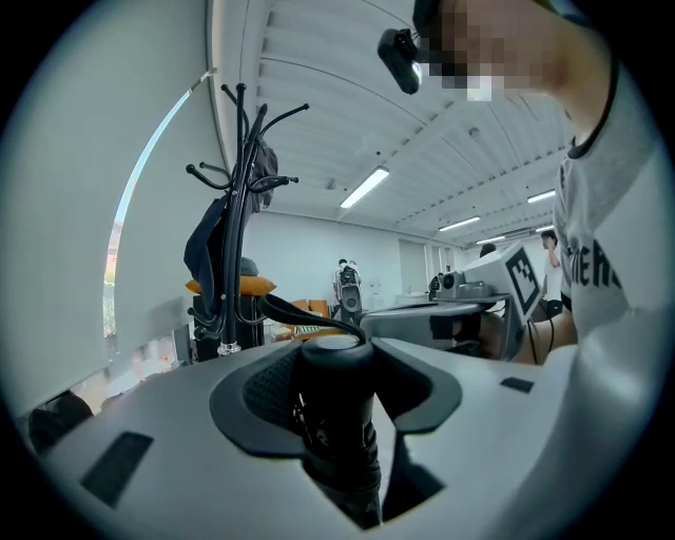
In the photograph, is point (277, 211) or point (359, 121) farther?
point (277, 211)

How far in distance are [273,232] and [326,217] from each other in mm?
1193

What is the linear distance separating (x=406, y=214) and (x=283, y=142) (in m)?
3.130

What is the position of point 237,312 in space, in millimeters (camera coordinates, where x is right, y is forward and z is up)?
(-233, 334, -110)

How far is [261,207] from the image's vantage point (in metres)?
0.456

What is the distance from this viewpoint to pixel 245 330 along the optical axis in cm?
81.1

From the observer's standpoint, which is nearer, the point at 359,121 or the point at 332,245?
the point at 359,121

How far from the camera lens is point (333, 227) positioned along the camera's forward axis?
3668 mm

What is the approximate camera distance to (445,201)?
2.909 meters

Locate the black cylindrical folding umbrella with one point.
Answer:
(341, 422)

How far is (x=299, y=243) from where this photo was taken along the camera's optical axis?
10.889 ft

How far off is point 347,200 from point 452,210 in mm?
2694

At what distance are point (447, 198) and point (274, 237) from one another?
12.234ft

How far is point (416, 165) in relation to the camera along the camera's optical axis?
2.010 metres

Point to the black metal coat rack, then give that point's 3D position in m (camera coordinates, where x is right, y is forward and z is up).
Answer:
[242, 210], at (-0.235, 0.352, 0.139)

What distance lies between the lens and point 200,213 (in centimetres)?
120.5

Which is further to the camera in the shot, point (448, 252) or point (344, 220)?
point (448, 252)

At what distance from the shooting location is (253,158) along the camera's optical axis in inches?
13.96

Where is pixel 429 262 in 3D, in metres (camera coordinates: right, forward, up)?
(2.870, 4.478, 0.127)
